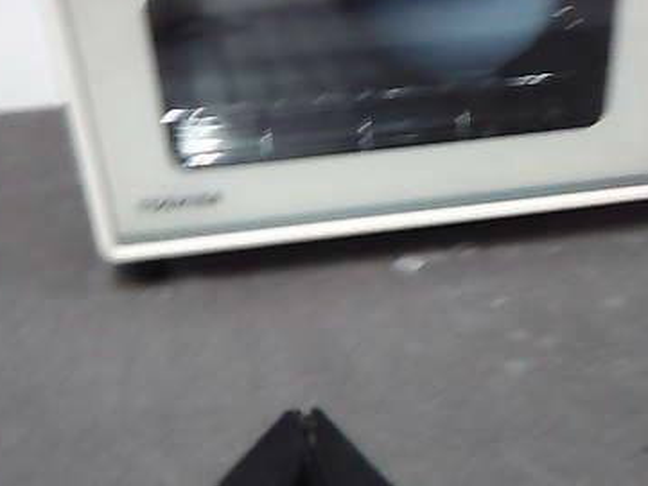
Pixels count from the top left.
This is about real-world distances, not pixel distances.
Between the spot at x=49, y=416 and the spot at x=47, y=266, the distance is 13.6cm.
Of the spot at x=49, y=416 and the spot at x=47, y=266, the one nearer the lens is the spot at x=49, y=416.
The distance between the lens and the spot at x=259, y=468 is 10.6cm.
